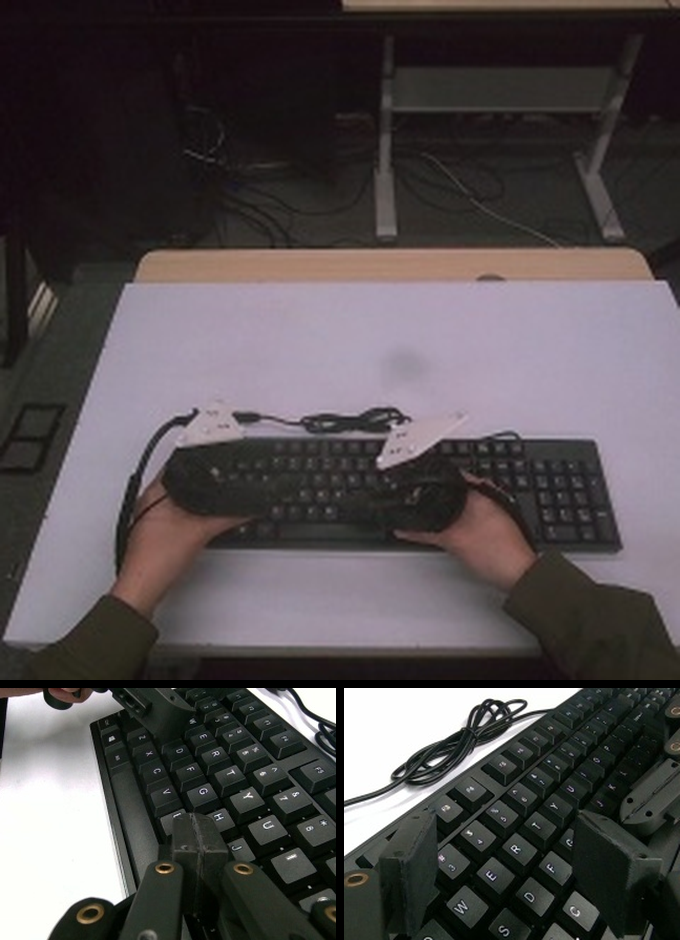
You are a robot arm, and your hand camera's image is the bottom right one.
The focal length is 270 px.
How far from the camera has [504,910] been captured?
114 millimetres

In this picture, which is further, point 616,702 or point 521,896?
point 616,702

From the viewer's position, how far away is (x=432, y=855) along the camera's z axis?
0.286ft

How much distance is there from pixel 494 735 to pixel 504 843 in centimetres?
10.4

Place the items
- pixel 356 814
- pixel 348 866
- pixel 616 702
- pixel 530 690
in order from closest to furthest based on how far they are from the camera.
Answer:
1. pixel 348 866
2. pixel 356 814
3. pixel 616 702
4. pixel 530 690

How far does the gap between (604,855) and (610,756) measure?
13.3 cm

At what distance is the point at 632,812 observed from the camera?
0.148 metres

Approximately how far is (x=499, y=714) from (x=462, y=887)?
0.546 ft

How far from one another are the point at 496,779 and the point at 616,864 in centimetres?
10.0

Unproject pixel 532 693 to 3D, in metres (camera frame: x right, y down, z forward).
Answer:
(0.019, -0.118, 0.265)

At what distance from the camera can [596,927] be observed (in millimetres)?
126

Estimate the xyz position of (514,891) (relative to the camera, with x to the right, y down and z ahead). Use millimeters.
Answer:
(1, 35, 124)

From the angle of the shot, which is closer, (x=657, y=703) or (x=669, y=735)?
(x=669, y=735)

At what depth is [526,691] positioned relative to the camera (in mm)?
266

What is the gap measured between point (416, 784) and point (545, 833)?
83mm

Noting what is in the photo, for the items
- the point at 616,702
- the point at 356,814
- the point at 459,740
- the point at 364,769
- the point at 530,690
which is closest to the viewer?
the point at 356,814

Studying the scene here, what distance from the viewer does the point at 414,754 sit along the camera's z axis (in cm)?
17.6

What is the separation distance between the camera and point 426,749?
181 millimetres

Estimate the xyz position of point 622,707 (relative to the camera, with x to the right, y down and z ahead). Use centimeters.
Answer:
(9.5, -9.3, 24.2)

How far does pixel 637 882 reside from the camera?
71 mm

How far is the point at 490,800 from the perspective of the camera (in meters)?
0.150

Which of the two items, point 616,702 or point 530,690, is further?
point 530,690

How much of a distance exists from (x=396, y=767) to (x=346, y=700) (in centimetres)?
8.7
